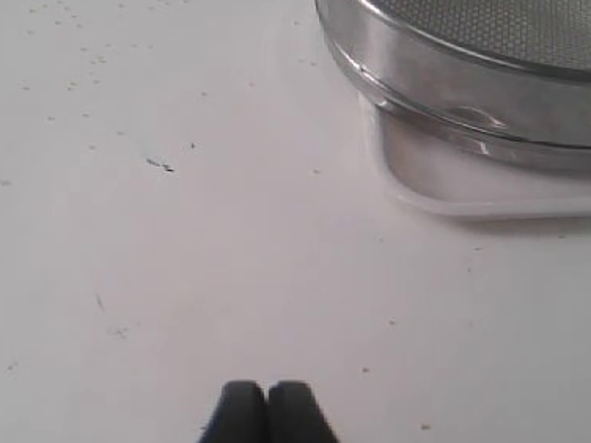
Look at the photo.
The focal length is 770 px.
The axial distance from the jaws to the white tray at (439, 179) is 19 cm.
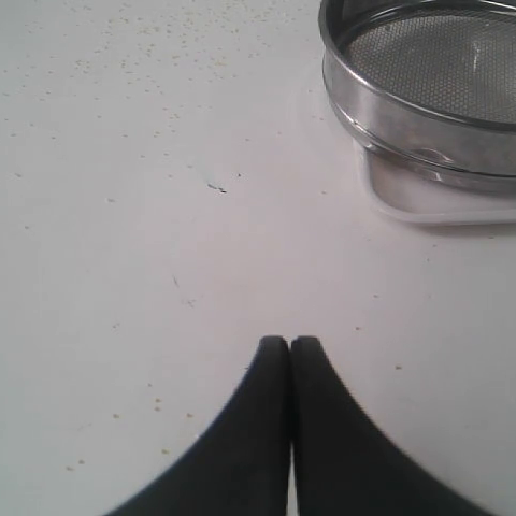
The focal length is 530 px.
The axial distance from the jaws to the sieve at (489, 96) is 25 cm.
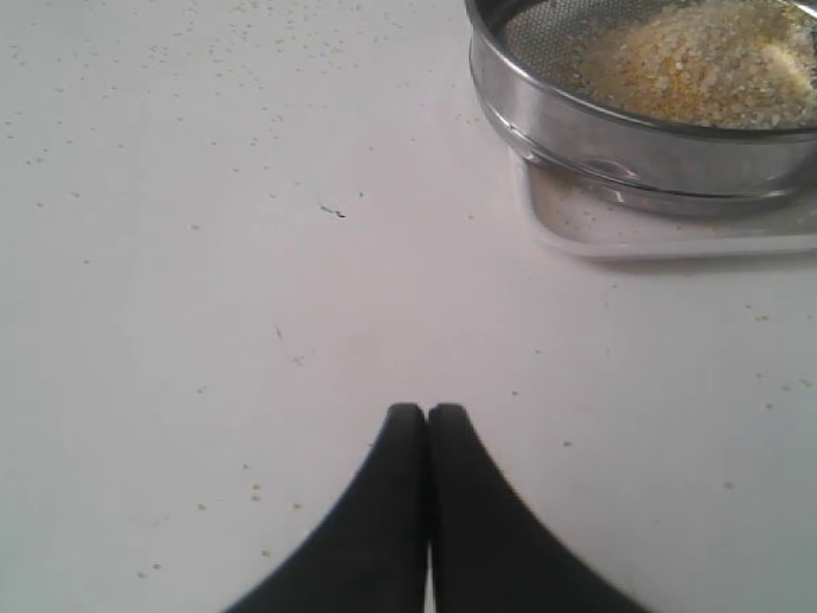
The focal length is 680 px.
The axial distance from the jaws to the sieve at (536, 17) is 31 cm.
